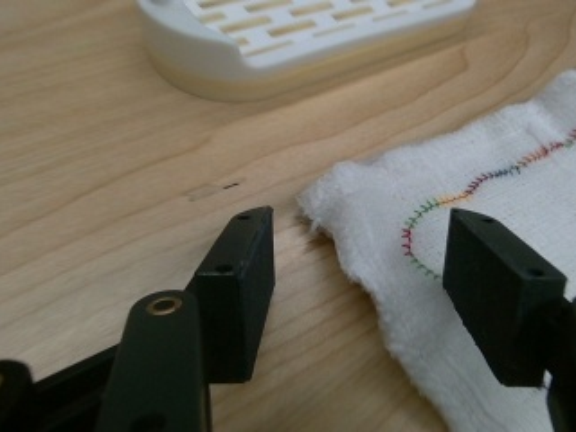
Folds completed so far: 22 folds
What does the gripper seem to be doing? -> It seems to be reaching with open fingers to grasp the edge of a piece of fabric.
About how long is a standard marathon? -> A standard marathon is about 42.2 kilometres long.
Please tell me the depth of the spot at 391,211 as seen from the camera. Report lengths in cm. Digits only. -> 11.5
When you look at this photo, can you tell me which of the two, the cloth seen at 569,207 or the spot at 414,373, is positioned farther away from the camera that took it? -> cloth seen at 569,207
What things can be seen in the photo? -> A white cloth with colourful stitching, a white slotted plastic item with a cream base, and black gripper fingers are in view on a wooden surface.
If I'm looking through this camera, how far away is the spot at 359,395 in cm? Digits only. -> 9.7
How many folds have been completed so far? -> 22 folds have been completed so far.
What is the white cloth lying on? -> The white cloth is lying on a light wooden surface.
